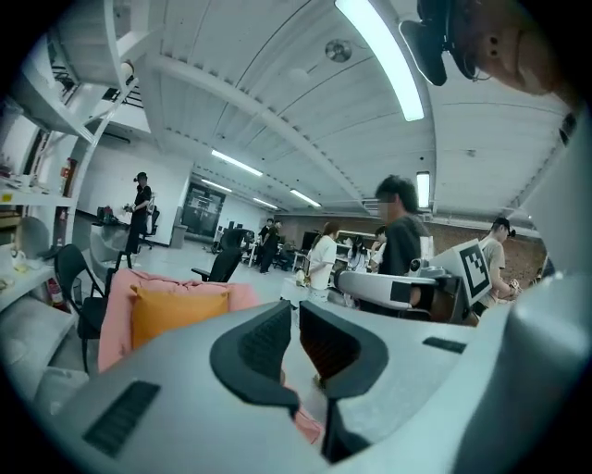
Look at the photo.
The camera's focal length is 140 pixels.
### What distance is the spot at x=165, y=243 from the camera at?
The spot at x=165, y=243 has a depth from the camera of 3.29 m.

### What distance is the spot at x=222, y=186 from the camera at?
The spot at x=222, y=186 has a depth from the camera of 4.56 m.

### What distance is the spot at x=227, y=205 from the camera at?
The spot at x=227, y=205 has a depth from the camera of 4.84 m.

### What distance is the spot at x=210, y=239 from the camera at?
The spot at x=210, y=239 has a depth from the camera of 4.78 m.

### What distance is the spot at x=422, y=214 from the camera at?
The spot at x=422, y=214 has a depth from the camera of 2.78 m.

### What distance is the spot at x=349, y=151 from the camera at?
The spot at x=349, y=151 has a depth from the camera of 2.18 m.

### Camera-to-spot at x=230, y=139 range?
The scene depth at the spot at x=230, y=139 is 2.48 m.

